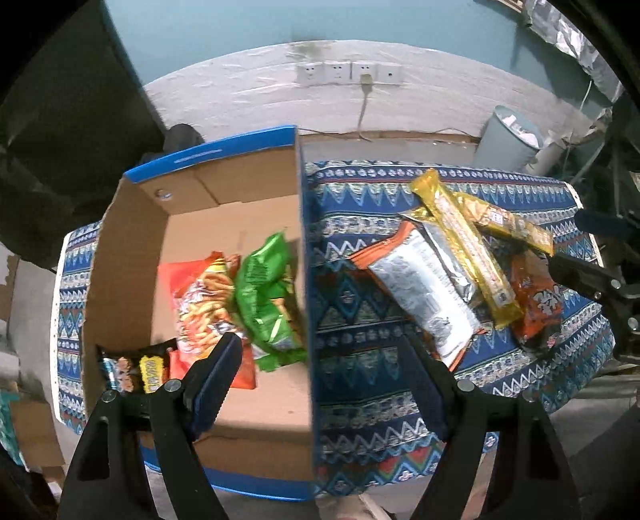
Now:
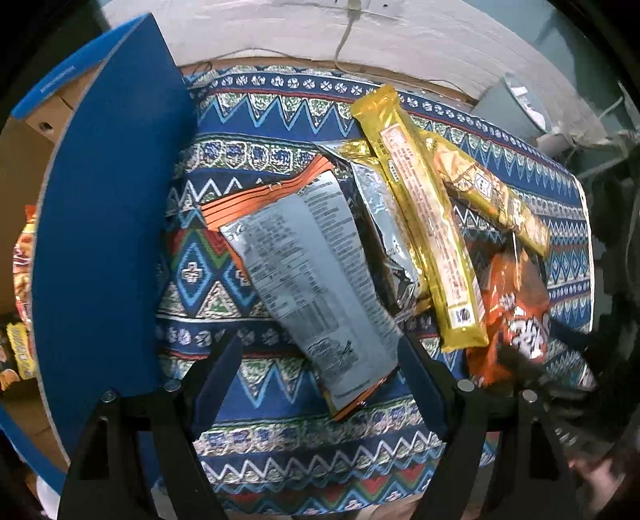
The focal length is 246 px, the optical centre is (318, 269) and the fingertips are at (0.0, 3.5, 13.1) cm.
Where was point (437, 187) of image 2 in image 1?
[471, 227]
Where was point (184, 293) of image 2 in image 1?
[344, 310]
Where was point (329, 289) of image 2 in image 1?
[433, 290]
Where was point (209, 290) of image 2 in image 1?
[360, 306]
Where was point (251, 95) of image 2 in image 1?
[349, 183]
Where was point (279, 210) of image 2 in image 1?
[398, 253]
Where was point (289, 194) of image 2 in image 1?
[399, 244]
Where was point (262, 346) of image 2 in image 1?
[394, 338]
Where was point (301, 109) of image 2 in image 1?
[382, 191]
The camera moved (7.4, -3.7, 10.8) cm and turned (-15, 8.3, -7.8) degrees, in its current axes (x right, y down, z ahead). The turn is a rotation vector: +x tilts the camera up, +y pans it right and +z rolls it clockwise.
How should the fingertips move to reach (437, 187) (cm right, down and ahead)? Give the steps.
Match in image 1: (471, 227)
Lens distortion: too large to triangulate
Depth ≈ 14.7 cm
Right of the camera ≈ 8.1 cm
Down from the camera ≈ -5.6 cm
Offset = (right, down, depth) - fingertips = (8.1, -5.6, 14.7) - (0.0, 3.5, 13.1) = (8.1, -9.1, 1.6) cm
Between the fingers? no
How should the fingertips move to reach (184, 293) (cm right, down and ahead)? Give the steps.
Match in image 1: (344, 310)
Lens distortion: too large to triangulate
Depth ≈ 14.0 cm
Right of the camera ≈ -8.6 cm
Down from the camera ≈ 1.5 cm
Offset = (right, down, depth) - fingertips = (-8.6, 1.5, 14.0) - (0.0, 3.5, 13.1) = (-8.6, -2.0, 0.9) cm
Between the fingers? no
